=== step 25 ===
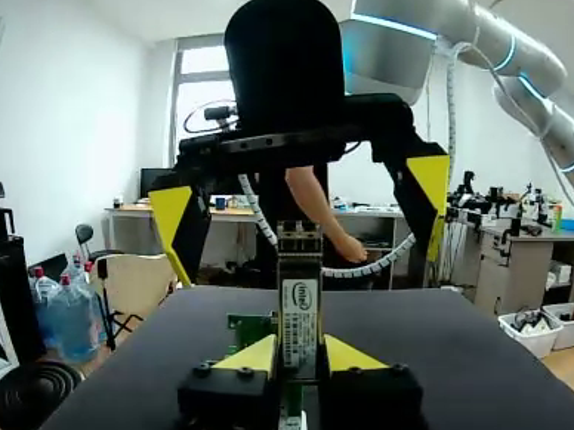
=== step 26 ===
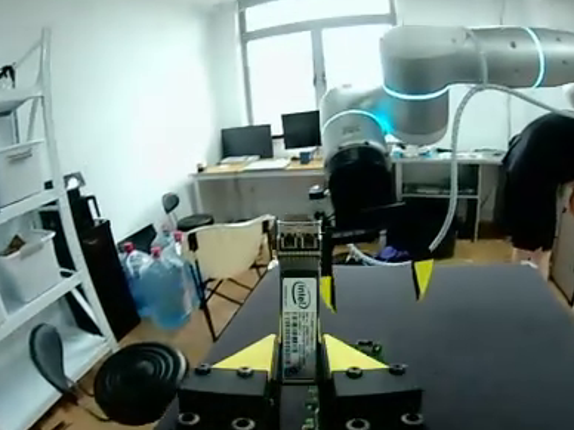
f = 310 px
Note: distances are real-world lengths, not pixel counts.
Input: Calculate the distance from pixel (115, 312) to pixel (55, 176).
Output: 3.1 feet
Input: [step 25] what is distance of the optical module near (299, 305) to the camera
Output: 0.4 feet
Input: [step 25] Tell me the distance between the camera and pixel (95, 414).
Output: 0.9 feet
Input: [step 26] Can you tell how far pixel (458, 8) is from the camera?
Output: 7.1 feet
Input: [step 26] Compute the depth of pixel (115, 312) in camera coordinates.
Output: 5.4 feet
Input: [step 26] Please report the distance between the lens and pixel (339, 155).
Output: 1.1 feet
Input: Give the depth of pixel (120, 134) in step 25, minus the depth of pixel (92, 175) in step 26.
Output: 2.9 feet
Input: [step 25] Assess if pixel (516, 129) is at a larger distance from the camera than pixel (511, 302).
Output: yes
